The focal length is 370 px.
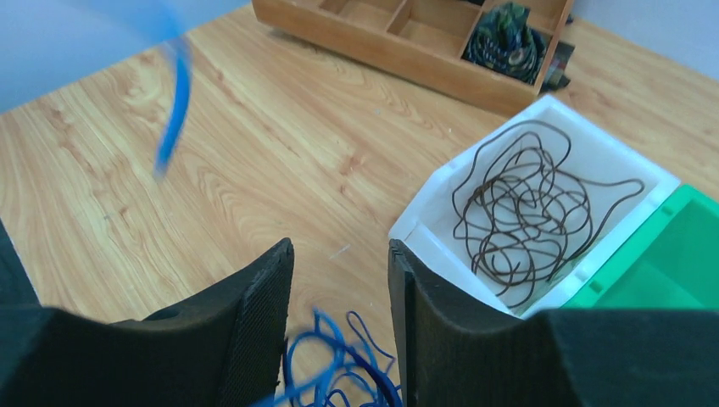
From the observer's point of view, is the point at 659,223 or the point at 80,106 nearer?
the point at 659,223

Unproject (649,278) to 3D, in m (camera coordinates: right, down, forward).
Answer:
(0.249, 0.065, 0.306)

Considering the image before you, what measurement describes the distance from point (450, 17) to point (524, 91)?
0.459 ft

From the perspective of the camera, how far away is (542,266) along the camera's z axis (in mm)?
305

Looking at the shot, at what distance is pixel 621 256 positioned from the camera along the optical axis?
0.769 ft

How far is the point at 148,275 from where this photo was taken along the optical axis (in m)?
0.309

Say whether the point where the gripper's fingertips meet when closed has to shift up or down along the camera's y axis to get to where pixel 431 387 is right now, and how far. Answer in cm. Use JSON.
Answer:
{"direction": "down", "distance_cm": 1.7}

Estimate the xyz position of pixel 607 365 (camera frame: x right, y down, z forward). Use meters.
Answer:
(0.022, 0.014, 0.031)

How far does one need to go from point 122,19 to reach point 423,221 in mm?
471

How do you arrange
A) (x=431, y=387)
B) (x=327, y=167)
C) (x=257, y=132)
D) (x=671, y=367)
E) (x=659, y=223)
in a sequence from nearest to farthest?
(x=671, y=367)
(x=431, y=387)
(x=659, y=223)
(x=327, y=167)
(x=257, y=132)

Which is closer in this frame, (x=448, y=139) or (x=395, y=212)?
(x=395, y=212)

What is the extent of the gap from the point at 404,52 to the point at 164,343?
0.401 metres

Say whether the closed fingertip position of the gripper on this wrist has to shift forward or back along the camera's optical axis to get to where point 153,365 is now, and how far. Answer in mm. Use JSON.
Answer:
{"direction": "back", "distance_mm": 98}

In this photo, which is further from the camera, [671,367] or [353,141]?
[353,141]

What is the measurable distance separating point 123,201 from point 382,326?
0.272m

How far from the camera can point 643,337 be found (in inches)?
1.29

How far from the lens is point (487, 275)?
0.304 m

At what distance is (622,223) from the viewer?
9.78 inches

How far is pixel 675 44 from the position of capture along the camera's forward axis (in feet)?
1.492

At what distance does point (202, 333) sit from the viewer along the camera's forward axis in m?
0.062

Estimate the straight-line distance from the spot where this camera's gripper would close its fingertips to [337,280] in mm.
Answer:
166

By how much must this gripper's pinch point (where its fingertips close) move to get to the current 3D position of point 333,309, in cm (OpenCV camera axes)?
(-1.2, 6.8, 14.5)

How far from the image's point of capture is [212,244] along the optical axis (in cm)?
32.5

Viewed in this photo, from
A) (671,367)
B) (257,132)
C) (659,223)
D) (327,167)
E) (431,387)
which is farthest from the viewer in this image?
(257,132)

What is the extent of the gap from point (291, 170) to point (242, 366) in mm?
297

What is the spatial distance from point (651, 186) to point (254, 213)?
1.067 ft

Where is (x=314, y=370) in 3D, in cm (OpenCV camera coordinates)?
(-3.1, 12.6, 27.0)
